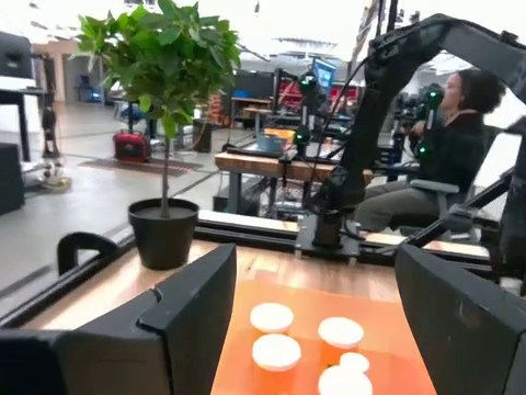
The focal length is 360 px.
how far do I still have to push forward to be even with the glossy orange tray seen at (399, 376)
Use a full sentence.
Projected onto the approach axis, the distance from the fingertips to the glossy orange tray seen at (399, 376) comes to 23 cm.
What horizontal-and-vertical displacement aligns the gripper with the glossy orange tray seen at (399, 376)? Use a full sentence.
In the wrist camera view, aligning the jaws with the glossy orange tray seen at (399, 376) takes a move of 12 cm right and 28 cm down.
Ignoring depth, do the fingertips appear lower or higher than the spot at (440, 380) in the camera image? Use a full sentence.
In the camera image, the fingertips appear higher than the spot at (440, 380).
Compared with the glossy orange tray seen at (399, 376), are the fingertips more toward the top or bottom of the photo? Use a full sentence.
The fingertips are nearer the top of the photo than the glossy orange tray seen at (399, 376).
